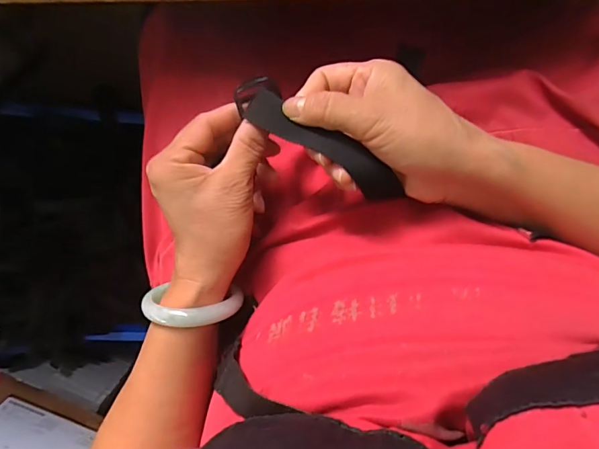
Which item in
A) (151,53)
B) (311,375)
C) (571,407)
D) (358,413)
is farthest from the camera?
(151,53)

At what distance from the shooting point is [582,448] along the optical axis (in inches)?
5.26

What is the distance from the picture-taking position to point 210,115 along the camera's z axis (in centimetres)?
27.3

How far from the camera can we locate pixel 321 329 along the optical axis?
9.34 inches

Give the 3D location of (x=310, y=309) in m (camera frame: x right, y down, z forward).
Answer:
(0.007, 0.052, 0.250)

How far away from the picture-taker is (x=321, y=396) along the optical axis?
21.4cm

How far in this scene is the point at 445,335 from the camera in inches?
8.35

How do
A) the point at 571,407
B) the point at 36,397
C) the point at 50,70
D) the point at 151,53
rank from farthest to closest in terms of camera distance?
the point at 50,70
the point at 36,397
the point at 151,53
the point at 571,407

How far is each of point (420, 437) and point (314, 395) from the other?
56 millimetres

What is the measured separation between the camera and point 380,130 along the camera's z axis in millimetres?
238

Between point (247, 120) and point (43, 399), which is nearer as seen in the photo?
point (247, 120)

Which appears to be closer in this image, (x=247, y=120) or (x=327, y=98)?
(x=327, y=98)

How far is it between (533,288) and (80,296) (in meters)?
0.732

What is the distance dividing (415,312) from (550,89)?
0.842 feet

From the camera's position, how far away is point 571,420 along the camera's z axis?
0.141 metres

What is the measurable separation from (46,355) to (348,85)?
74.5 cm

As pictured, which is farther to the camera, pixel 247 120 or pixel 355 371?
pixel 247 120

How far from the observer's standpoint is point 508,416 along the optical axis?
0.142 metres

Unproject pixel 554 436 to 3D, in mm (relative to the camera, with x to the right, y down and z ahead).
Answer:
(84, 70, 136)

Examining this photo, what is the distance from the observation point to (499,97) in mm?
357

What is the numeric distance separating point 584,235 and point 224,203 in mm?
223

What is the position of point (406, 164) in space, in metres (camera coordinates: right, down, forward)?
(0.063, -0.035, 0.243)

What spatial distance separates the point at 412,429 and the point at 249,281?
0.164m
